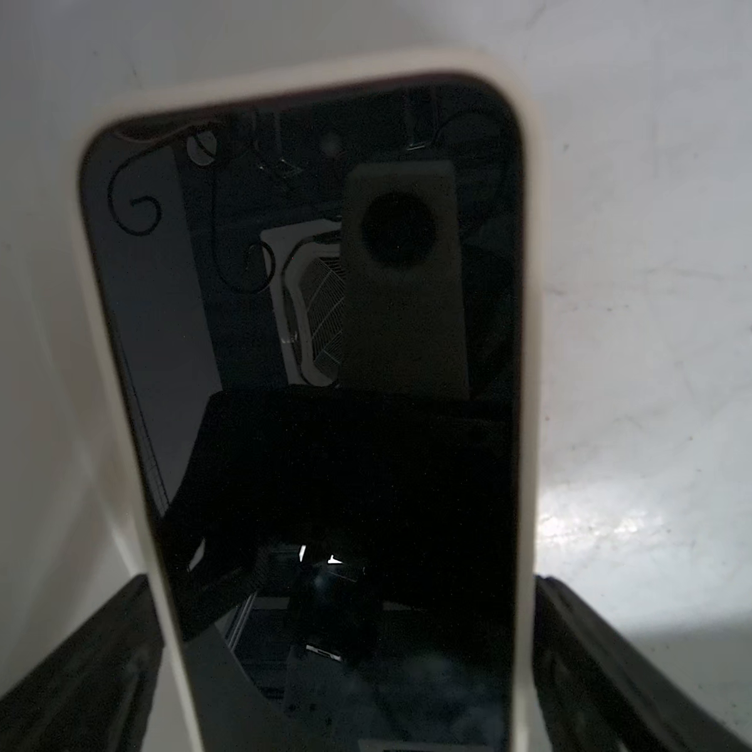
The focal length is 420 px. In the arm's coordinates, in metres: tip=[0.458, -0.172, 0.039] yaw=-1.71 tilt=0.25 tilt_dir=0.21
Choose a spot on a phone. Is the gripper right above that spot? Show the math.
Phone: pixel (321, 546)
Spot straight below the gripper: (349, 569)
Error right in the image ≈ -0.008 m
Error up in the image ≈ 0.005 m
Image right, in the arm's axes = (cos(yaw), sin(yaw)) = (cos(-1.71), sin(-1.71)) = (-0.139, -0.990)
Image up, in the arm's axes = (-sin(yaw), cos(yaw)) = (0.990, -0.139)
Move = error right × image right + error up × image up = -0.008 × (-0.139, -0.990) + 0.005 × (0.990, -0.139) = (0.006, 0.007) m
Target = tip + move = (0.458, -0.172) + (0.006, 0.007) = (0.464, -0.165) m
Length of the move = √(0.006² + 0.007²) = 0.009 m
Lined up (within 0.02 m)? 0.009 < 0.02, so yes
